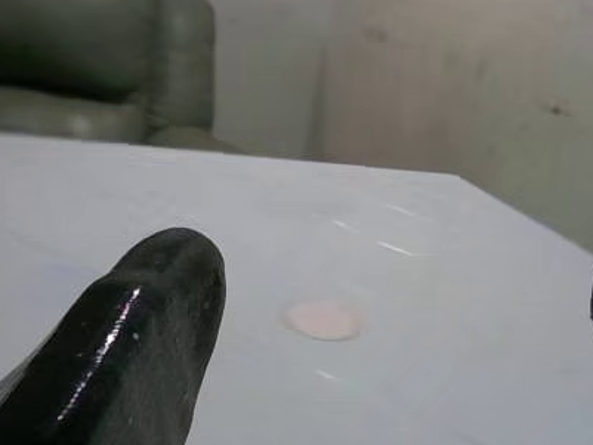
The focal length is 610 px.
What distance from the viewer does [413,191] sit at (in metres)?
0.721

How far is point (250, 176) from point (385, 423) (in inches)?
16.57

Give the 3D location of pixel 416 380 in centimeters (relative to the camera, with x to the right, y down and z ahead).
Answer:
(6.4, 8.4, 31.2)

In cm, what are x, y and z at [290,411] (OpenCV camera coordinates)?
(-0.2, 8.5, 27.1)

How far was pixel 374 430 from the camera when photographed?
26.6cm

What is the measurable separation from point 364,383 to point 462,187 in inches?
20.81

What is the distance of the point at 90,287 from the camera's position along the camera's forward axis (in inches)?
3.09

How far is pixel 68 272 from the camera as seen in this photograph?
36.5 cm

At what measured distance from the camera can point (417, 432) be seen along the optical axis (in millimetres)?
271

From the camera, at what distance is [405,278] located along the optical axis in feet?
1.470

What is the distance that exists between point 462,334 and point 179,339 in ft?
1.047

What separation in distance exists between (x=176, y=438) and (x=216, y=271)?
2.7 cm

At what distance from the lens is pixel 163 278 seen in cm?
8.2

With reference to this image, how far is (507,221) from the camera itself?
2.253 feet

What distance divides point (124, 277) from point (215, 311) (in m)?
0.023

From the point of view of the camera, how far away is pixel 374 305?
39.2 cm

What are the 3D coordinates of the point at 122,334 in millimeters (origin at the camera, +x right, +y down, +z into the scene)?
(-19, 12, 70)
